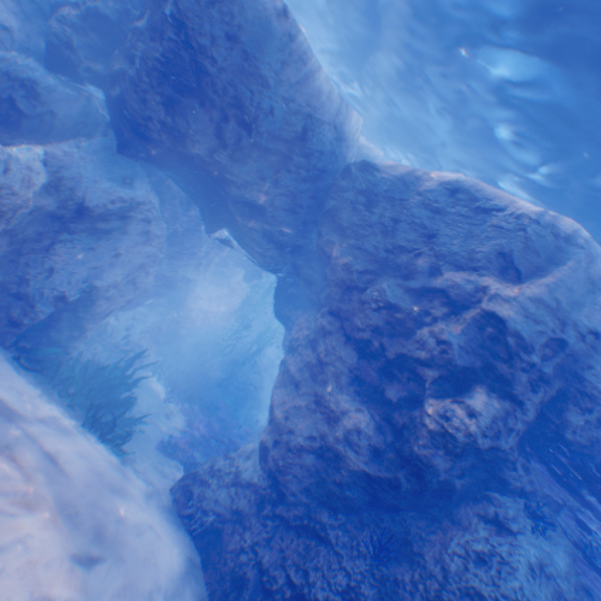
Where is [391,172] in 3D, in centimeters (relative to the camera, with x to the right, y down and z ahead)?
(193, -269, 902)

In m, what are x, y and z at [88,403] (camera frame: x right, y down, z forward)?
(-4.30, 2.03, 10.39)

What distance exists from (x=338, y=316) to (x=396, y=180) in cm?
303

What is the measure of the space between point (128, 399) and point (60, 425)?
405cm

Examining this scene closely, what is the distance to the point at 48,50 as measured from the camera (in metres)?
8.35

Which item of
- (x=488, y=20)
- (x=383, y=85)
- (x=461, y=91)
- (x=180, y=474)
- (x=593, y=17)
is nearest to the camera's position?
(x=593, y=17)

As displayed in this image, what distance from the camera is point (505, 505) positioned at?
7.45m

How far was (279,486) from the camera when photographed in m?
8.33

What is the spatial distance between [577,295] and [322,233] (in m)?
5.08

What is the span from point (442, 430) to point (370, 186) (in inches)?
187

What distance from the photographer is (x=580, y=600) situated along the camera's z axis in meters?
7.39

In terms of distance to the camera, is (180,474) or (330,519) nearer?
(330,519)

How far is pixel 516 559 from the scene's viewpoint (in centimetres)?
659

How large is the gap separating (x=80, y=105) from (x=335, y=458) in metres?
7.84

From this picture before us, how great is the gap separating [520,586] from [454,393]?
2.64m

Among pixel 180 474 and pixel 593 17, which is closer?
pixel 593 17

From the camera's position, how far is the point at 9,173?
634 cm

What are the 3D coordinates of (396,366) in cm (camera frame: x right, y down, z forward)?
(174, 112, 810)

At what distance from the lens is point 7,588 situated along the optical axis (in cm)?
451

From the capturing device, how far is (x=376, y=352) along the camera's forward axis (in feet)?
27.7

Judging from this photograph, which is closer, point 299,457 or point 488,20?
point 299,457

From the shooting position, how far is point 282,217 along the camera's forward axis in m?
9.69

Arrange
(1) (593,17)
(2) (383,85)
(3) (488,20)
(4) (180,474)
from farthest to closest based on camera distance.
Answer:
(2) (383,85)
(4) (180,474)
(3) (488,20)
(1) (593,17)
